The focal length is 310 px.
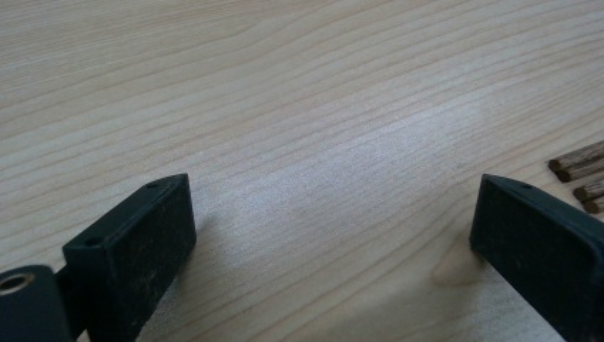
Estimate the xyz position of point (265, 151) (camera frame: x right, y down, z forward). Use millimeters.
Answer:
(-16, -8, 133)

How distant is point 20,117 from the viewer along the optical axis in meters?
0.13

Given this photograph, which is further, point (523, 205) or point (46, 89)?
point (46, 89)

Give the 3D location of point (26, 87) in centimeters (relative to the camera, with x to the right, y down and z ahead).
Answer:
(-12.5, -3.8, 13.9)

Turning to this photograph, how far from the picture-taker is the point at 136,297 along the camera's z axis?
64 mm

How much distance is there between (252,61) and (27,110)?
0.332ft

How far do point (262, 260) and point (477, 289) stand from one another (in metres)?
0.08

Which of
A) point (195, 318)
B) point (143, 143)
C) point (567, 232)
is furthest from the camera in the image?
point (143, 143)

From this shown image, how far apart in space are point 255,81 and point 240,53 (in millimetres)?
21

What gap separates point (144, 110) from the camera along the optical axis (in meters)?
0.14

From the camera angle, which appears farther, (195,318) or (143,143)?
(143,143)

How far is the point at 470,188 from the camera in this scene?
128mm

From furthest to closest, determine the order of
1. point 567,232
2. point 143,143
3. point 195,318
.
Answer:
point 143,143 → point 195,318 → point 567,232

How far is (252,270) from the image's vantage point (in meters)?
0.11

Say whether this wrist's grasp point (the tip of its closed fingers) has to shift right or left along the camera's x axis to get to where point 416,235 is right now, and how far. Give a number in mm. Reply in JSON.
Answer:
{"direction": "right", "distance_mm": 35}

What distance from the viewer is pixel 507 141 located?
13.9cm

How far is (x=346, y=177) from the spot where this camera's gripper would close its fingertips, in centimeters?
1.9

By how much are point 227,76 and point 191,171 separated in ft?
0.17

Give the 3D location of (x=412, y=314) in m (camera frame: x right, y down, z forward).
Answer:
(0.039, 0.050, 0.108)

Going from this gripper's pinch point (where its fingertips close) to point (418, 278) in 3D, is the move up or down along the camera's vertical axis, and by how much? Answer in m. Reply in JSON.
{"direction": "down", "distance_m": 0.033}

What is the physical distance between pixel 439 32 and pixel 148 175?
0.16m

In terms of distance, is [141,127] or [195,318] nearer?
[195,318]

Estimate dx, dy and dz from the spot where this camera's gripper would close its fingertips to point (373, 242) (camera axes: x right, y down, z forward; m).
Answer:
(0.018, 0.020, 0.006)

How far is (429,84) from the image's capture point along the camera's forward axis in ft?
0.50

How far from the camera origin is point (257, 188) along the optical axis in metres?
0.13

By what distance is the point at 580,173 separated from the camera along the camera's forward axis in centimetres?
12.9

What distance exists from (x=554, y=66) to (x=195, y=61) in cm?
18.2
